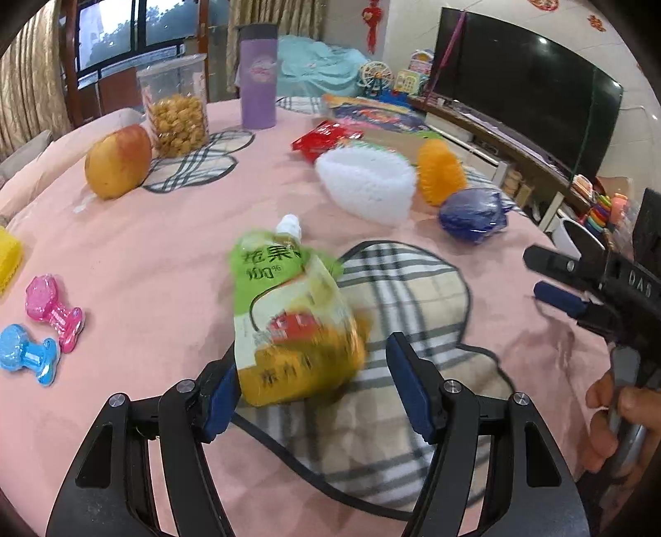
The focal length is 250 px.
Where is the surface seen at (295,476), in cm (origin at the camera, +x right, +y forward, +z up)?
(-1.1, 9.1, -9.6)

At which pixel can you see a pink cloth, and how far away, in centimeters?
[165, 256], 17.0 centimeters

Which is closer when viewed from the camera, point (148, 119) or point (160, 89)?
point (160, 89)

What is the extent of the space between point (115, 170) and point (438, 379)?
32.1cm

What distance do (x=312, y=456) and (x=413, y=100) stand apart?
69.21 inches

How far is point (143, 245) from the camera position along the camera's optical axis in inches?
6.88

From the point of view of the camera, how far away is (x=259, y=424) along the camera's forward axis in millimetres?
108

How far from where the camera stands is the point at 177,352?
125 mm

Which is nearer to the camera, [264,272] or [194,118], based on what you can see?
[264,272]

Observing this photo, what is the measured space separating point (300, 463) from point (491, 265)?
0.224 m

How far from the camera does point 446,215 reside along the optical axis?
0.692ft

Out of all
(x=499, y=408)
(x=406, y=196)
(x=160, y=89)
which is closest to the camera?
(x=499, y=408)

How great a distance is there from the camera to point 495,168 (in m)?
1.032

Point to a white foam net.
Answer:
[366, 188]

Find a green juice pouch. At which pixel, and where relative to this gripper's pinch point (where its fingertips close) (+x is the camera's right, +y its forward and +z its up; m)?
(285, 314), offset (-0.013, -0.025, 0.017)

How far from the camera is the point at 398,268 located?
0.608 ft

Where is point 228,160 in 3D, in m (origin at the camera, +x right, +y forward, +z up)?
(-0.111, 0.280, 0.138)

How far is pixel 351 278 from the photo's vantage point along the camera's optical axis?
0.576ft

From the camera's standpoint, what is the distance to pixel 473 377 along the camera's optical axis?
12.9 cm

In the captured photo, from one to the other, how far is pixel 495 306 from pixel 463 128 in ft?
4.702
